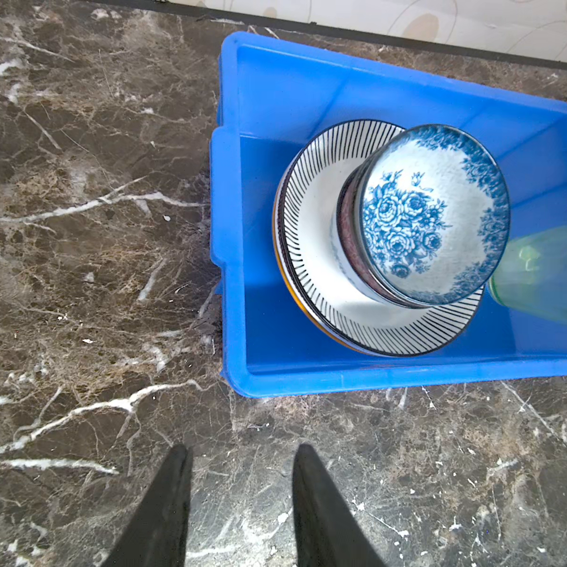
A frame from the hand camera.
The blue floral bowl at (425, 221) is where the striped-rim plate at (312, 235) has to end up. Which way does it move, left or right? right
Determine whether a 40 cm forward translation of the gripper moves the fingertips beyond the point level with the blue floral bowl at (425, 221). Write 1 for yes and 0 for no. 1
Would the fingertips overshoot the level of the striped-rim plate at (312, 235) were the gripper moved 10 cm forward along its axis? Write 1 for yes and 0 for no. 0
